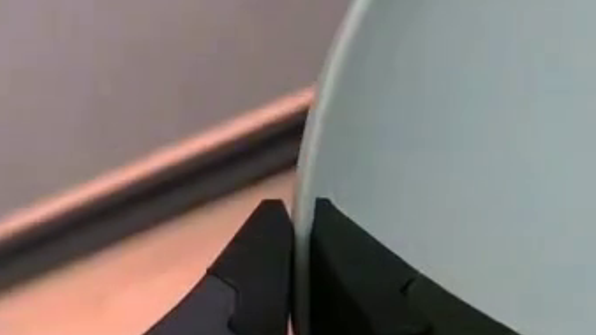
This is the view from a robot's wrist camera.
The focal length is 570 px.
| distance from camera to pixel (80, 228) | 22.6 centimetres |
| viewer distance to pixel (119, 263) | 23.6 centimetres |
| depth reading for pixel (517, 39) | 12.7 centimetres |
